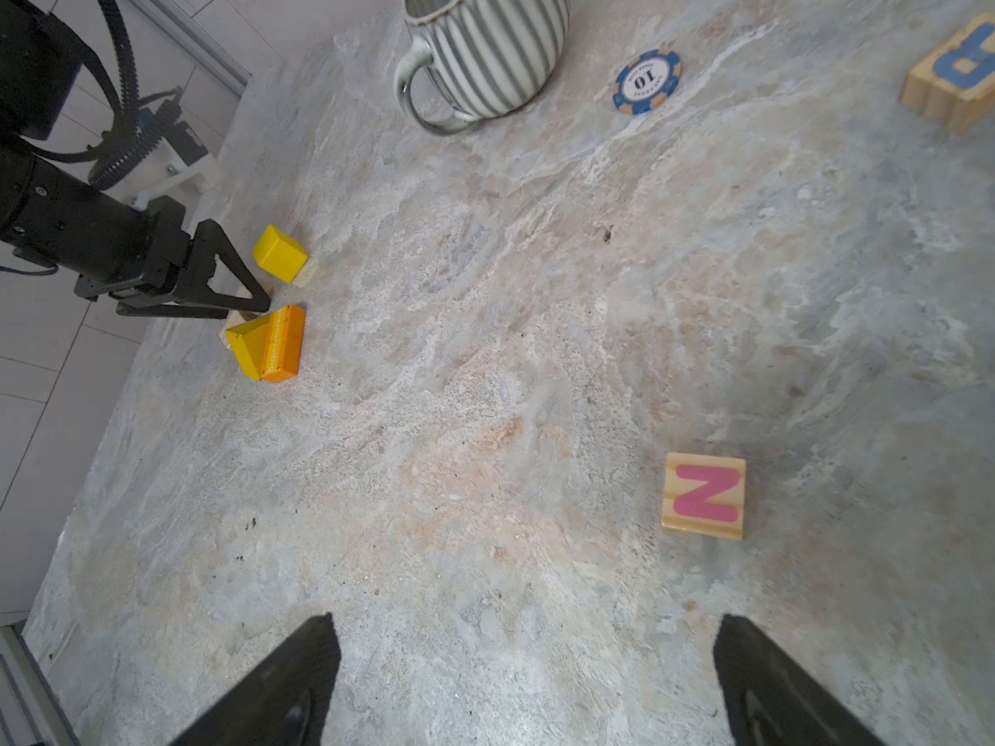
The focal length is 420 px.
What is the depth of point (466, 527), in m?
0.234
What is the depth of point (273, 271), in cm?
38.0
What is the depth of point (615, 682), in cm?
17.9
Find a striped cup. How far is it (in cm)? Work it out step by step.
Pixel: (484, 51)
Edges: (397, 67), (555, 67)
Size in pixels = 555 - 397 = 158 px
Actual size ≈ 10.0 cm
Depth = focal length · actual size / size in pixels = 420 · 10.0 / 158 = 26.6 cm
